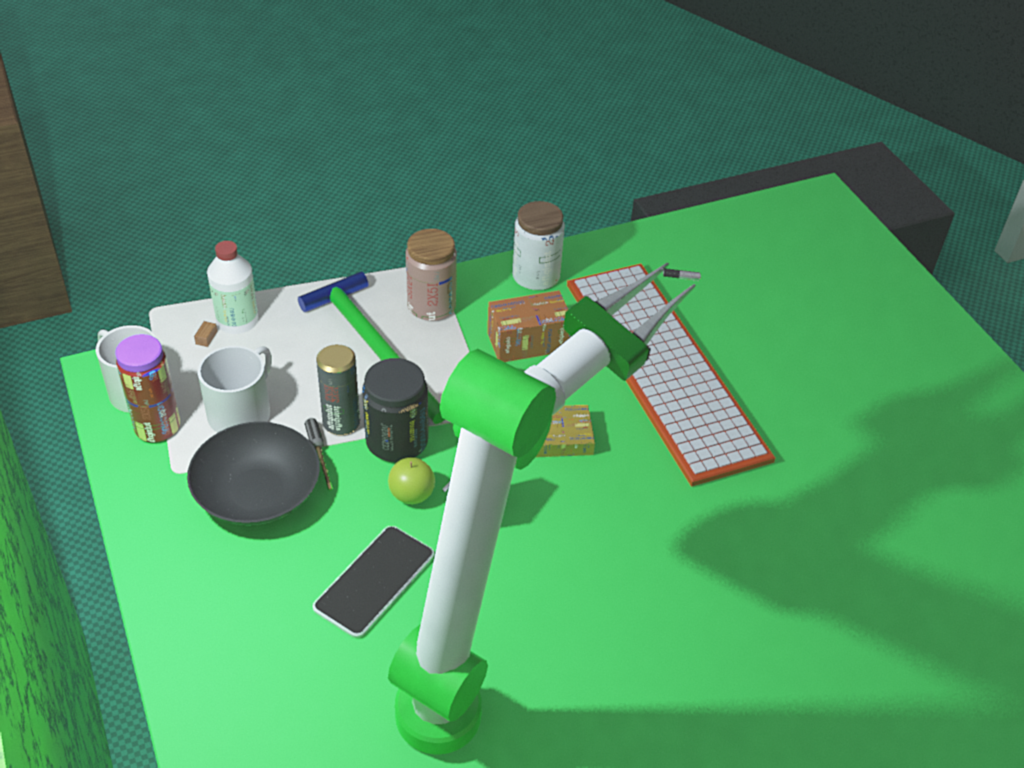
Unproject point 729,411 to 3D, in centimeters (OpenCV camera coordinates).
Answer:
(31.1, 3.9, 180.2)

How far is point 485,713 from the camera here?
1475 millimetres

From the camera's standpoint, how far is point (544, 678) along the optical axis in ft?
4.954

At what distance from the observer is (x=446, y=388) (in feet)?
3.874

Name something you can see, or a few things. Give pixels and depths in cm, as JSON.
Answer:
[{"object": "mug", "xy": [234, 376], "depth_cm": 178.3}, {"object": "bowl", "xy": [253, 472], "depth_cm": 170.2}]

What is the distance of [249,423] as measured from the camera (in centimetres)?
171.0

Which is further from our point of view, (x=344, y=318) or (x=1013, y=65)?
(x=1013, y=65)

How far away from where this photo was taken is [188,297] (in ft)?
9.757

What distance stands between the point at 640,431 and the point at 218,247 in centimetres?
65.9

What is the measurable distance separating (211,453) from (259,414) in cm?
9.0

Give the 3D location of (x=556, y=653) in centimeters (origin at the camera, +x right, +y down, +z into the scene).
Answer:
(5.4, 32.8, 153.5)

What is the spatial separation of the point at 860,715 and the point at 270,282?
1930 millimetres

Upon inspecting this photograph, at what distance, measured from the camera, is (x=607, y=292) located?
1970 millimetres

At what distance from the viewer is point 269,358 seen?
1.786 meters

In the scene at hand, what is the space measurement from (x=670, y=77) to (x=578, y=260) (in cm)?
184.6

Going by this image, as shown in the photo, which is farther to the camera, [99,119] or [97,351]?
[99,119]

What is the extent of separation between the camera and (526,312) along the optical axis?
185.6cm
